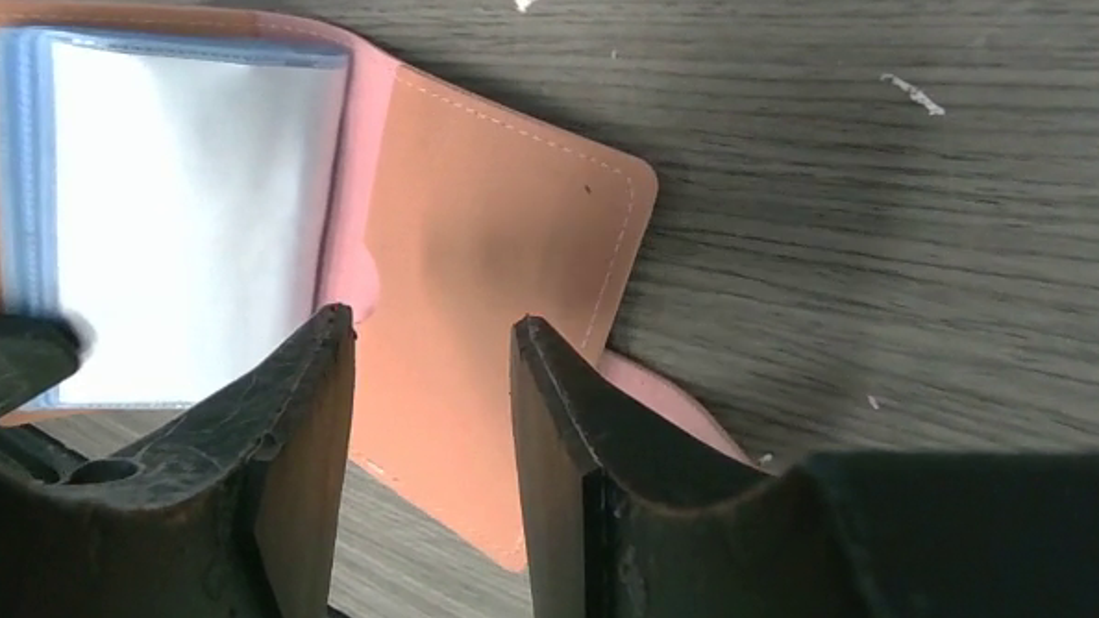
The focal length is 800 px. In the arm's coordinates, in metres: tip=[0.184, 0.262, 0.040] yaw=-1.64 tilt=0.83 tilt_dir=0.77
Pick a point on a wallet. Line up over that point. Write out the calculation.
Wallet: pixel (489, 208)
Spot straight below the gripper: (494, 294)
Error right in the image ≈ -0.002 m
Error up in the image ≈ 0.018 m
Image right, in the arm's axes = (cos(yaw), sin(yaw)) = (cos(-1.64), sin(-1.64)) = (-0.069, -0.998)
Image up, in the arm's axes = (-sin(yaw), cos(yaw)) = (0.998, -0.069)
Move = error right * image right + error up * image up = -0.002 * (-0.069, -0.998) + 0.018 * (0.998, -0.069) = (0.018, 0.001) m
Goal = tip + move = (0.184, 0.262) + (0.018, 0.001) = (0.202, 0.263) m
Distance to move = sqrt(0.018^2 + 0.001^2) = 0.018 m
Lined up already (within 0.02 m)? 0.018 < 0.02, so yes
